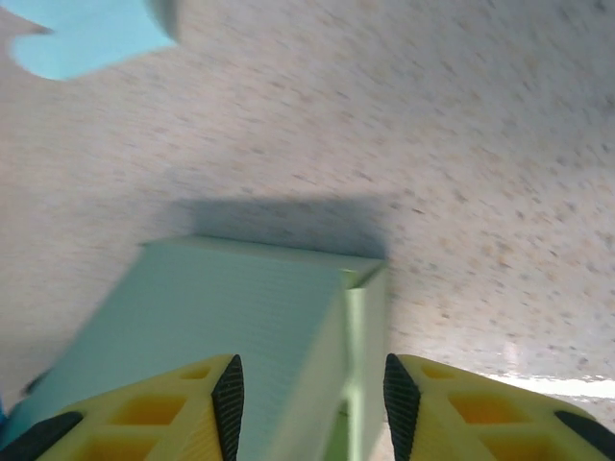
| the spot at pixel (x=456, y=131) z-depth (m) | 0.173 |
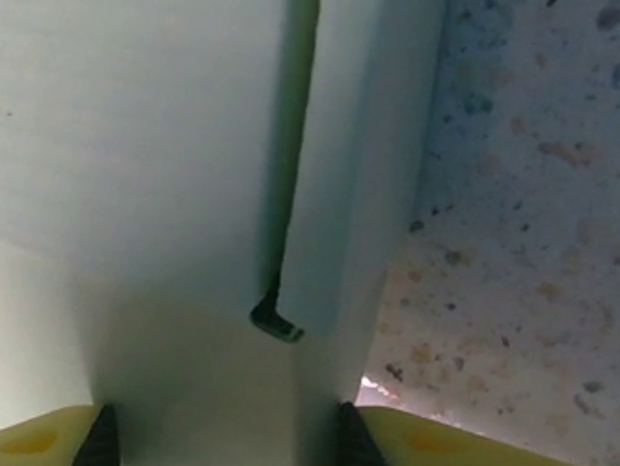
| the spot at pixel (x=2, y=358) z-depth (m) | 0.094 |
